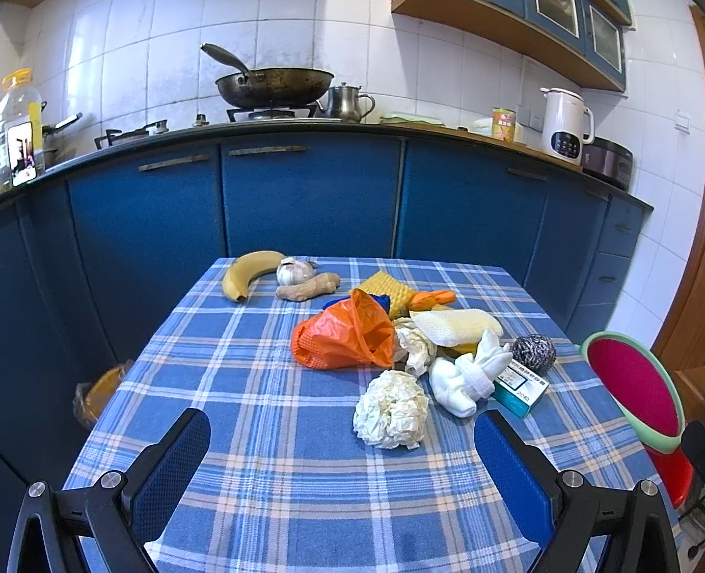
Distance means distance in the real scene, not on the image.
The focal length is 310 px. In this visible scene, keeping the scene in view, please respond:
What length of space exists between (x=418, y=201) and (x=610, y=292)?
1.107m

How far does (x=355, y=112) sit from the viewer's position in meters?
0.929

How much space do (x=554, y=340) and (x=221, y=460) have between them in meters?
0.421

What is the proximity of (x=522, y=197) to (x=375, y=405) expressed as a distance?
2.558ft

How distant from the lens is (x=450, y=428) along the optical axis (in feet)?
0.779

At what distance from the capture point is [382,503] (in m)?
0.176

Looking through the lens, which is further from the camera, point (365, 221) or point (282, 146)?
point (365, 221)

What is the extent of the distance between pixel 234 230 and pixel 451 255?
1.734 feet

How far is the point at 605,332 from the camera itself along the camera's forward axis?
40.7 centimetres

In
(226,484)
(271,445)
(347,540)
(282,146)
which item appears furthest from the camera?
(282,146)

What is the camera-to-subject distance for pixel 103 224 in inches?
20.68

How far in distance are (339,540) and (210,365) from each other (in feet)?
0.703

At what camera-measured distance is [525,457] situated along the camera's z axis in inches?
2.85

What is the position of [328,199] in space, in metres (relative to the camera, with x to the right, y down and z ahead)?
(-0.049, -0.185, 0.648)

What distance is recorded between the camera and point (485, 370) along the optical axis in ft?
0.818

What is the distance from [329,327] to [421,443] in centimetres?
12.7

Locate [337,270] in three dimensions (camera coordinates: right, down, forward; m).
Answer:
(-0.024, -0.026, 0.505)

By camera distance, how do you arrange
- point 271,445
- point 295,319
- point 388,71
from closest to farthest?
point 271,445
point 295,319
point 388,71

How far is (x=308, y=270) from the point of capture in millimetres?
446

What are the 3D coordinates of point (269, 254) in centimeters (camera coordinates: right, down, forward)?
(-13.1, -5.3, 48.8)

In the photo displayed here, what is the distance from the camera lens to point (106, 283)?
582 millimetres

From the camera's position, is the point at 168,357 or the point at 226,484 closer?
the point at 226,484

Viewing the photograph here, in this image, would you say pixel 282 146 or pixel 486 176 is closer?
pixel 282 146
